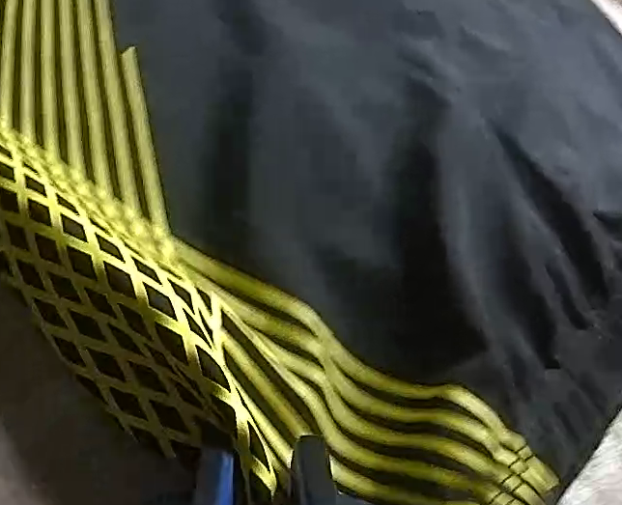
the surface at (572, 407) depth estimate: 163 mm.
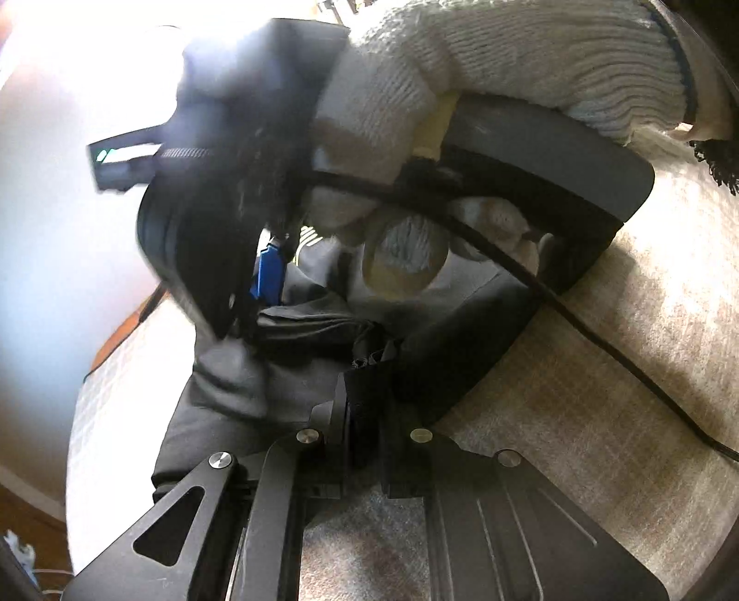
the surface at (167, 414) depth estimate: 199 mm.
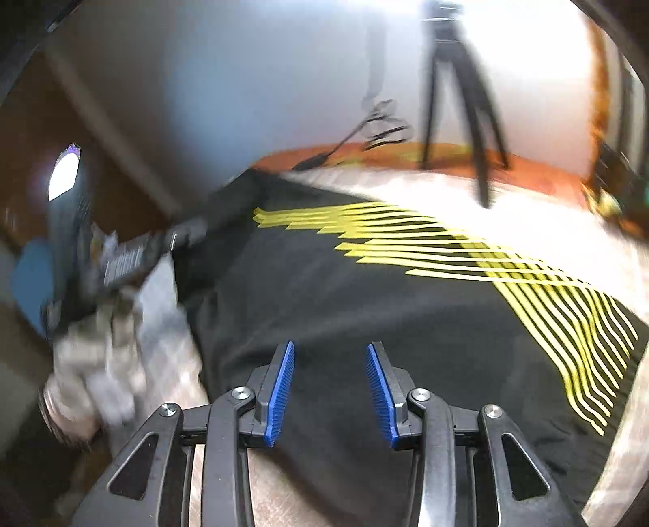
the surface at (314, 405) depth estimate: 154 mm.
